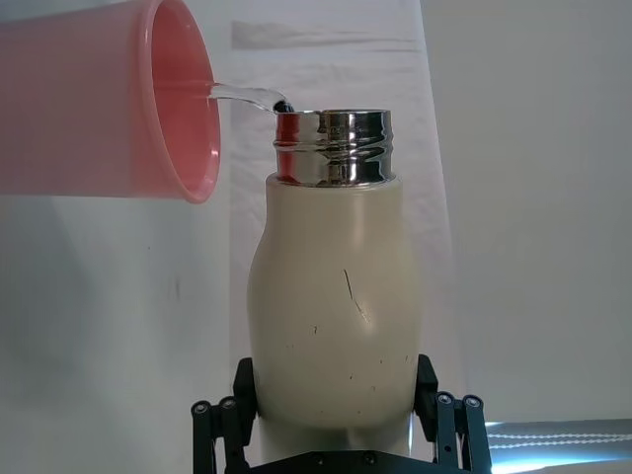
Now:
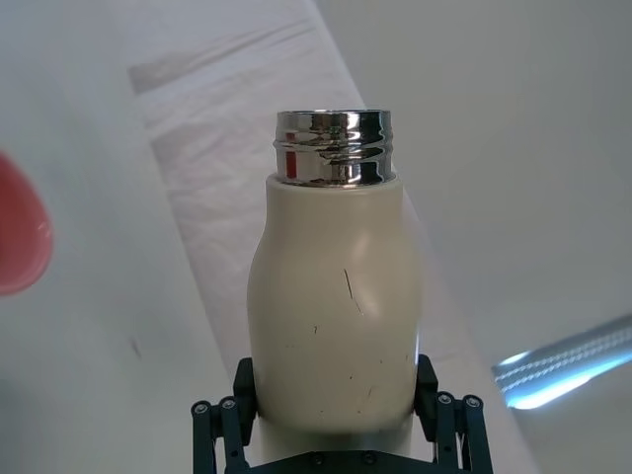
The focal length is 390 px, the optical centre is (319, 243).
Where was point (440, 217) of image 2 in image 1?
[464, 267]
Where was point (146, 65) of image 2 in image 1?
[246, 25]
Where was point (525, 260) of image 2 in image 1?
[528, 335]
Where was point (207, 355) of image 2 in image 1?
[221, 321]
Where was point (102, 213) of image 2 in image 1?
hidden
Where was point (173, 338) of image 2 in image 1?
[203, 292]
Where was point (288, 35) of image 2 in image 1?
[390, 47]
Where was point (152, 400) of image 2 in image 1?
[176, 346]
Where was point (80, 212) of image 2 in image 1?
hidden
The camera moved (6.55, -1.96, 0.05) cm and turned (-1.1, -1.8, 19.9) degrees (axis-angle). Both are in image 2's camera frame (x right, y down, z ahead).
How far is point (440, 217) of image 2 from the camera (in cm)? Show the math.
Match in image 1: (464, 267)
Lens distortion: small
With the camera's turn undone = (464, 267) rotated by (1.1, 1.8, -19.9) degrees = (476, 206)
Parallax in x = 476 - 440 = 36 px
Pixels from centre = 476 - 319 = 157 px
Depth = (focal length · move right - pixels from centre · move ahead) / parallax = (390 · 6.55 - 157 · 0.05) / 36 = (2554.5 - 7.85) / 36 = 2546.65 / 36 = 70.7 cm
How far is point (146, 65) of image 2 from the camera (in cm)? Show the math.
Match in image 1: (246, 25)
Lens distortion: small
With the camera's turn undone = (246, 25) rotated by (1.1, 1.8, -19.9) degrees = (187, 53)
Parallax in x = 187 - 146 = 41 px
Pixels from centre = 187 - 319 = -132 px
Depth = (focal length · move right - pixels from centre · move ahead) / parallax = (390 · 6.55 - (-132) · 0.05) / 41 = (2554.5 - (-6.6)) / 41 = 2561.1 / 41 = 62.5 cm
